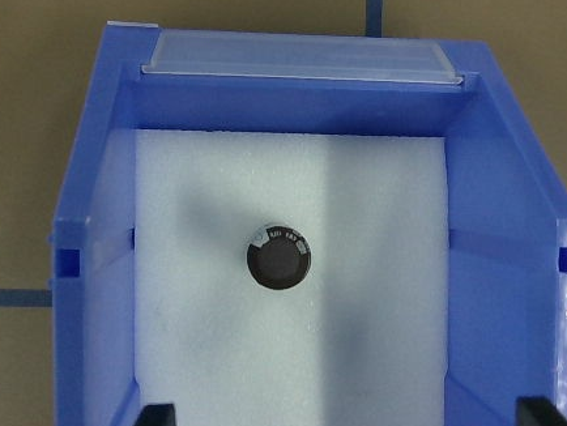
- Looking at this photo, what's the depth of the spot at (135,69)?
1) 48 cm 2) 29 cm
- 2) 29 cm
- how far away is the spot at (356,327) from the camera in this shot
1) 73 cm 2) 35 cm 3) 24 cm 4) 51 cm
- 2) 35 cm
- What's the distance to the spot at (9,191) from the camera position?
1) 35 cm 2) 17 cm 3) 4 cm 4) 8 cm
- 1) 35 cm
